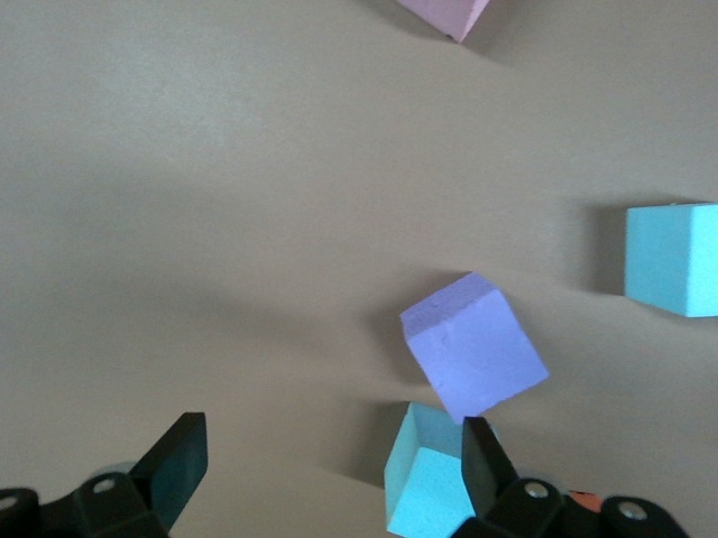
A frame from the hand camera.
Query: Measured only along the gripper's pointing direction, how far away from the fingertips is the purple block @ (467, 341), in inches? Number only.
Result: 3.0
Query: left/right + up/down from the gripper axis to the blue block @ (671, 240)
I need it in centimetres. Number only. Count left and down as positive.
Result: -18.1, -7.4
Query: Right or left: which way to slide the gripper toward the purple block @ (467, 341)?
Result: right
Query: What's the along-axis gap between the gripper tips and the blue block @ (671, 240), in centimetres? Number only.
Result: 8.2
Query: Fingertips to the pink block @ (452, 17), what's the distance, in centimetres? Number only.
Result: 23.4
